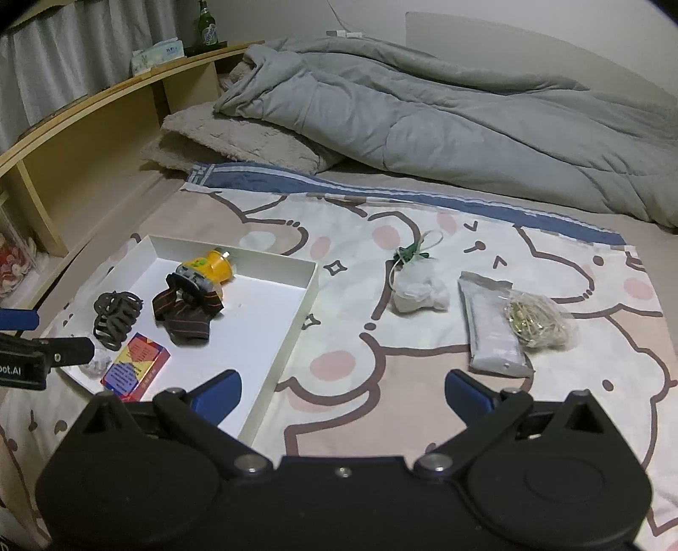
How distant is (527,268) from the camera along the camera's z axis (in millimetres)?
431

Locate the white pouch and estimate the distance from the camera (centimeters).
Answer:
(417,290), 37.0 centimeters

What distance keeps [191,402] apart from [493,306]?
1.227 ft

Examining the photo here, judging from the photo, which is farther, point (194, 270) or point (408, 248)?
point (408, 248)

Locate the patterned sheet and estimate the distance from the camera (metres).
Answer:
[423, 237], 0.478 metres

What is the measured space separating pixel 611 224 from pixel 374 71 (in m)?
0.702

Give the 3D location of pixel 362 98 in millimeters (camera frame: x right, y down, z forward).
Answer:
(40, -459, 641)

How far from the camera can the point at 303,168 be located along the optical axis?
65.4 cm

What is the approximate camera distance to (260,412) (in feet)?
0.972

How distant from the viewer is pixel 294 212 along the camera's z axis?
554mm

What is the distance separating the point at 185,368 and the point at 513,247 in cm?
50.6

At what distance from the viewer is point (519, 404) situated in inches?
2.99

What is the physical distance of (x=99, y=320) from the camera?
34.2 centimetres

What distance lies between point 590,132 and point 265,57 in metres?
0.815

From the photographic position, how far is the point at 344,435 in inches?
11.46

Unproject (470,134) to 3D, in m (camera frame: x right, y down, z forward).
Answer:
(0.281, -0.357, 0.604)

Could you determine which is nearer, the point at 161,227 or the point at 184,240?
the point at 184,240

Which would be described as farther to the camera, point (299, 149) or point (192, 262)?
point (299, 149)

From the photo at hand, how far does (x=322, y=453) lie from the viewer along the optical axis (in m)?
0.278
